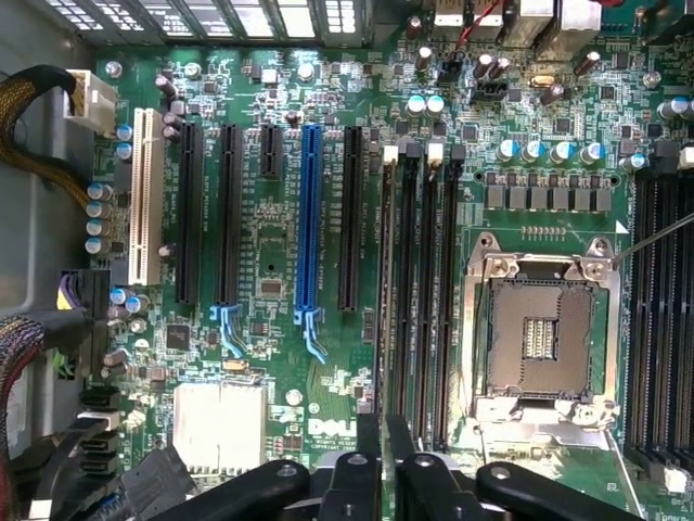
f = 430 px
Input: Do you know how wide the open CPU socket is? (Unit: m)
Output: 0.076
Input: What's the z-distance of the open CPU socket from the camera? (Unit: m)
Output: 0.212
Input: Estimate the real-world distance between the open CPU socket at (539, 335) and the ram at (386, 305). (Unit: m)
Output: 0.078
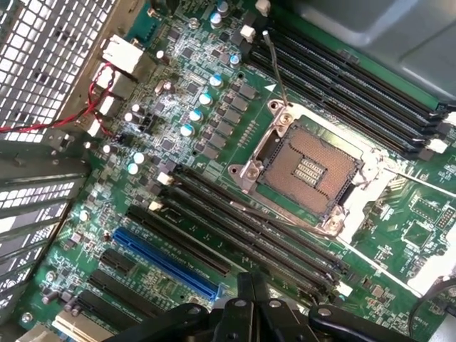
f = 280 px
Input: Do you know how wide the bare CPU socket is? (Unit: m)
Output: 0.058
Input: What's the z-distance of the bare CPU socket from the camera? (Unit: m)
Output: 0.208
